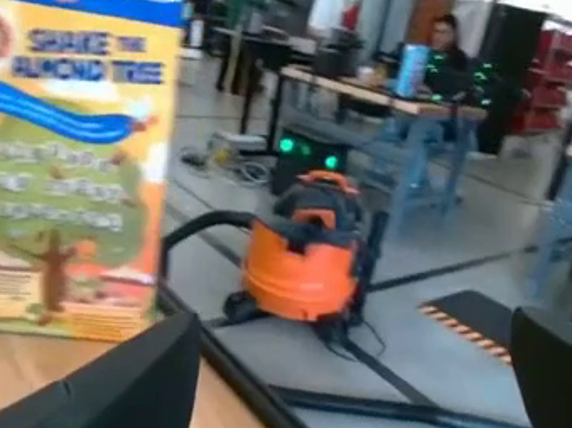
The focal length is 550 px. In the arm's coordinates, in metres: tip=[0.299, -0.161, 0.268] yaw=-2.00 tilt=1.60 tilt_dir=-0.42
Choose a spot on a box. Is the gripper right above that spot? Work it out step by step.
Box: at (56, 44)
Where the gripper would land: below the picture
Offset right in the picture ≈ -0.214 m
Offset up in the picture ≈ 0.385 m
Picture right, in the arm's axes = (cos(yaw), sin(yaw)) = (cos(-2.00), sin(-2.00)) = (-0.416, -0.909)
Picture up, in the arm's axes = (-sin(yaw), cos(yaw)) = (0.909, -0.416)
Move = offset right × picture right + offset up × picture up = -0.214 × (-0.416, -0.909) + 0.385 × (0.909, -0.416) = (0.439, 0.034) m
Goal = tip + move = (0.299, -0.161) + (0.439, 0.034) = (0.738, -0.127) m
Distance to move = √(0.439² + 0.034²) = 0.440 m
Lined up (within 0.02 m)? 0.440 ≥ 0.02, so no
